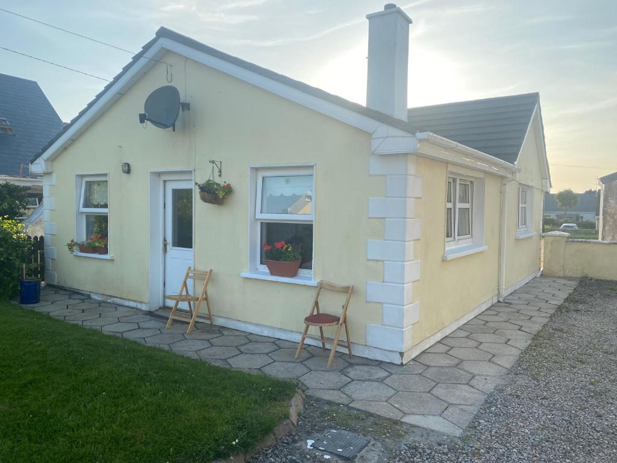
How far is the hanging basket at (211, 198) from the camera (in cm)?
645.7
